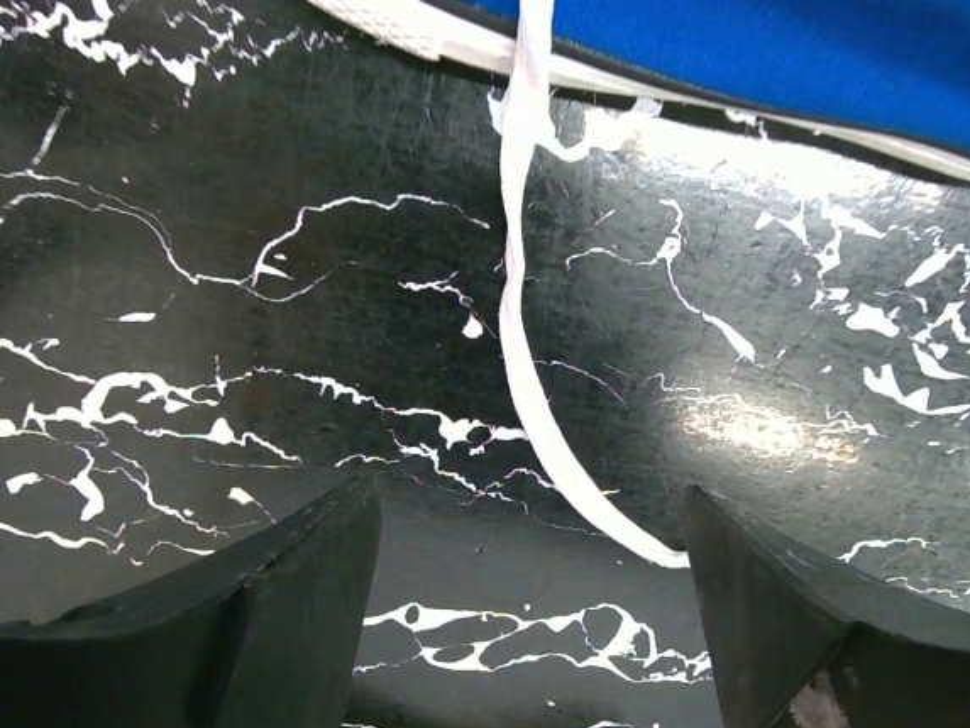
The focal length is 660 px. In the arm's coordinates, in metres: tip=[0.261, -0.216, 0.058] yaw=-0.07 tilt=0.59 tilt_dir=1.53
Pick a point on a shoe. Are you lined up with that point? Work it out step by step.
Shoe: at (965, 88)
Spot straight below the gripper: (541, 434)
Offset right in the picture ≈ 0.081 m
Offset up in the picture ≈ 0.086 m
Picture right, in the arm's axes = (cos(yaw), sin(yaw)) = (cos(-0.07), sin(-0.07)) = (0.998, -0.070)
Picture up, in the arm's axes = (-sin(yaw), cos(yaw)) = (0.070, 0.998)
Move = offset right * picture right + offset up * picture up = 0.081 * (0.998, -0.070) + 0.086 * (0.070, 0.998) = (0.087, 0.080) m
Target = tip + move = (0.261, -0.216) + (0.087, 0.080) = (0.348, -0.136) m
Length of the move = sqrt(0.087^2 + 0.080^2) = 0.118 m
Lined up (within 0.02 m)? 0.118 >= 0.02, so no
